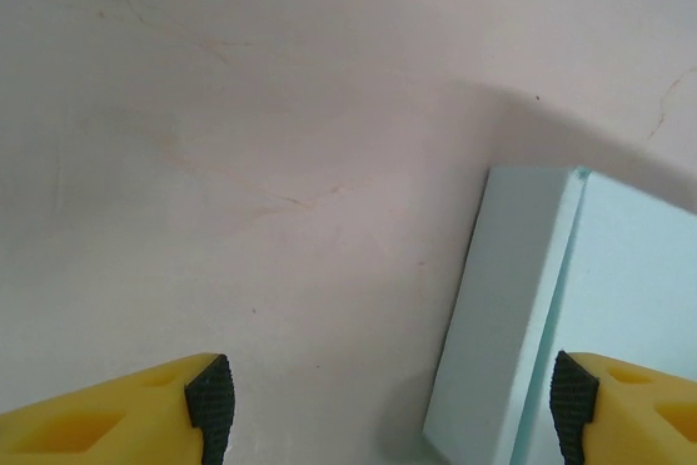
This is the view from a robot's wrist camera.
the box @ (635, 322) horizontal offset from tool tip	right: 8.4 cm
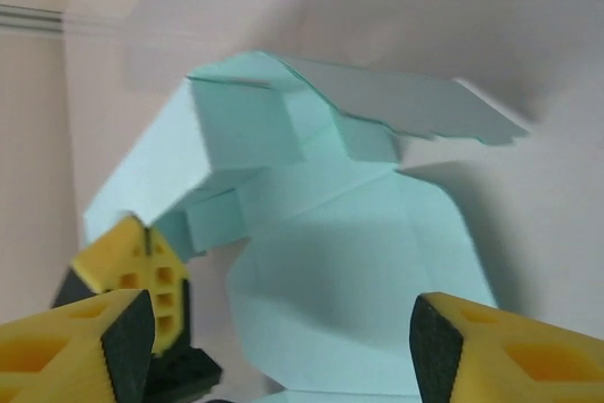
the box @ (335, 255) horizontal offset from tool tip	right: 3.1 cm
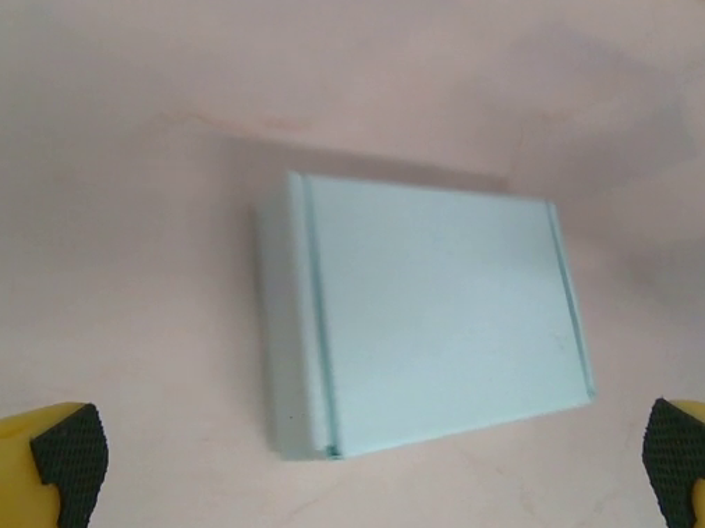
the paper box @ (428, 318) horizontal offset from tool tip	right: 2.2 cm
